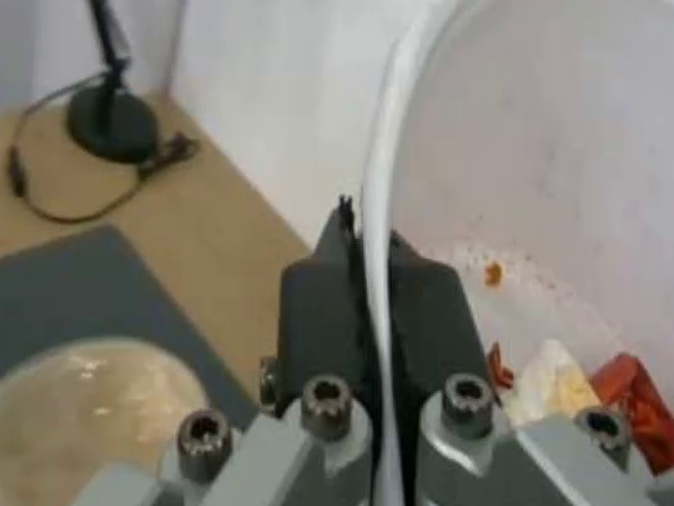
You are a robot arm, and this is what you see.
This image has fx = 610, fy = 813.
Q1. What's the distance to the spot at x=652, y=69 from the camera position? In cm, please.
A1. 19.7 centimetres.

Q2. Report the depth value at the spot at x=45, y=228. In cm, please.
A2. 74.3 centimetres.

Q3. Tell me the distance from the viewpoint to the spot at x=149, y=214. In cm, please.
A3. 84.7 centimetres.

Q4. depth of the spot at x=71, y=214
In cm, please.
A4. 78.1 centimetres.

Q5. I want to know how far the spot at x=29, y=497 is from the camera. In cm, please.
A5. 47.6 centimetres.

